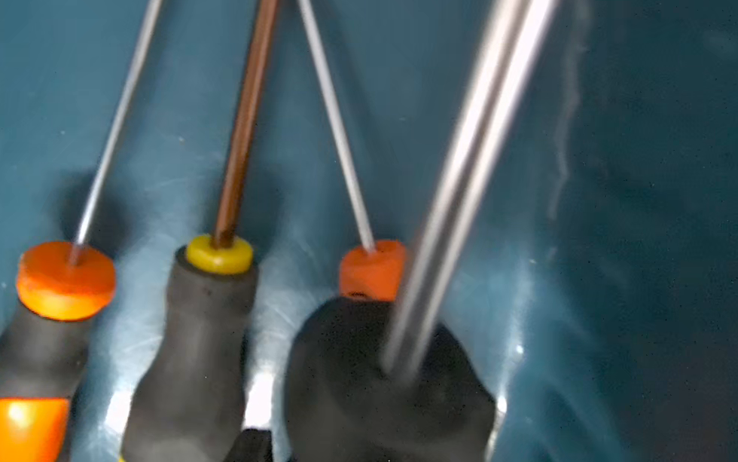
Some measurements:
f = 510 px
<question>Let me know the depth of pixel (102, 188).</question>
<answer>11.4 centimeters</answer>
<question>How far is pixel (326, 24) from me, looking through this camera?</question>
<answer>10.1 centimeters</answer>
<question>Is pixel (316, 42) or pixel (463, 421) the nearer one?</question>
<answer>pixel (463, 421)</answer>
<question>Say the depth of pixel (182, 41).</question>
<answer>10.2 centimeters</answer>
